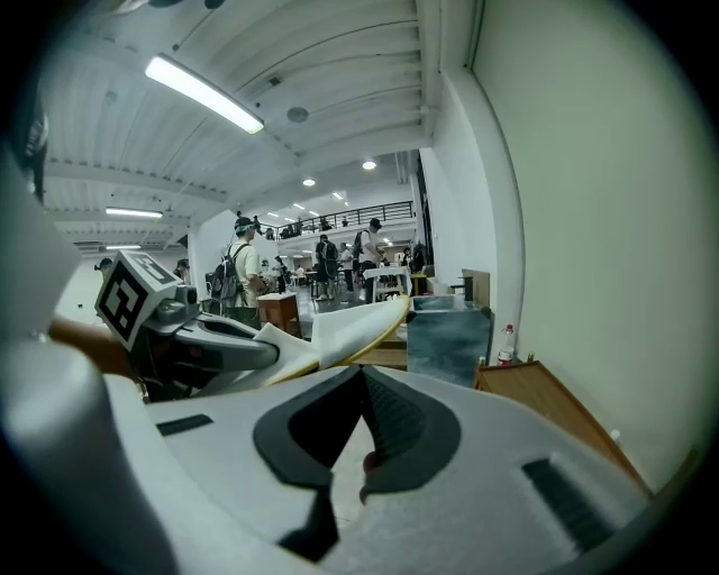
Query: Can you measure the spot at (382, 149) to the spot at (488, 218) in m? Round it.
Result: Roughly 1.9 m.
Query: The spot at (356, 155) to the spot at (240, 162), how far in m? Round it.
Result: Roughly 1.8 m.
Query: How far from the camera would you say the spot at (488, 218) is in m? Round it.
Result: Roughly 0.9 m.
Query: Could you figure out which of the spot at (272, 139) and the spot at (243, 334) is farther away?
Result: The spot at (272, 139).
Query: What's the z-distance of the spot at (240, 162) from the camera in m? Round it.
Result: Roughly 2.0 m.
